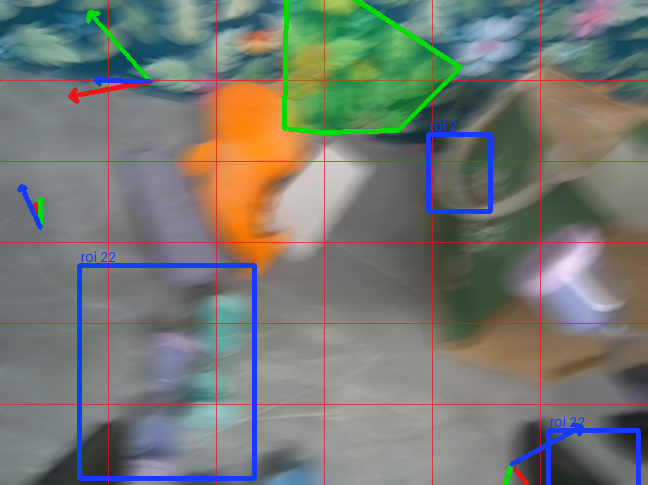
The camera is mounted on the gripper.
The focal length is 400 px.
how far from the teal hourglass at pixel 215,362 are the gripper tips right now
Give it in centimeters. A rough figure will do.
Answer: 28
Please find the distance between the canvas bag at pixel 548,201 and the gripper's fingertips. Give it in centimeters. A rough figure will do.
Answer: 34
